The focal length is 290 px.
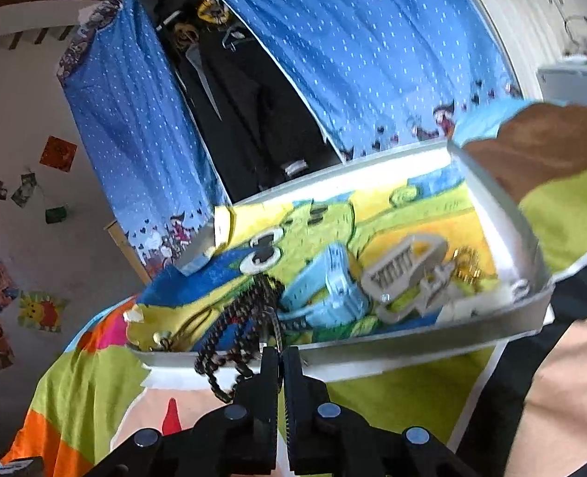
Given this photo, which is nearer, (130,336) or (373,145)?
(130,336)

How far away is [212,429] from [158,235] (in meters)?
1.28

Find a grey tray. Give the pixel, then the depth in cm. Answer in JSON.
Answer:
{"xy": [399, 335], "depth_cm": 12.8}

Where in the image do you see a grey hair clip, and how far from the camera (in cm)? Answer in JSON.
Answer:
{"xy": [404, 266], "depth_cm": 16.4}

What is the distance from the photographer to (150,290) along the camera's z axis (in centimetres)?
29.6

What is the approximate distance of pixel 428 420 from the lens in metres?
0.12

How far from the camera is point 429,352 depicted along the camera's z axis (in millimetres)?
139

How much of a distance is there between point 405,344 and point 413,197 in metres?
0.19

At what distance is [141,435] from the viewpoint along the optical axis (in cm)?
5.6

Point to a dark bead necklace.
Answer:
(232,344)

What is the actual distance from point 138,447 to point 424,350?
0.473 ft

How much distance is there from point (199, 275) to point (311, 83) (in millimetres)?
669

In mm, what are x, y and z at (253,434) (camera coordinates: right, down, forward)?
(-11, 55, 67)

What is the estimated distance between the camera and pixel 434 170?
0.29m

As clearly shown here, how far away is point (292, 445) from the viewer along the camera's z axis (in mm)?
63

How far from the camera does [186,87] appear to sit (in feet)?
2.84

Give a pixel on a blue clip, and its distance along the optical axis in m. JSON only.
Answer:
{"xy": [339, 284], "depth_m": 0.169}

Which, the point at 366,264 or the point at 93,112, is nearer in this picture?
the point at 366,264

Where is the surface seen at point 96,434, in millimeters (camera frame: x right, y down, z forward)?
(-290, 274, 267)

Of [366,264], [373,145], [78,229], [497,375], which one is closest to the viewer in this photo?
[497,375]

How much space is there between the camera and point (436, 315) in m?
0.12
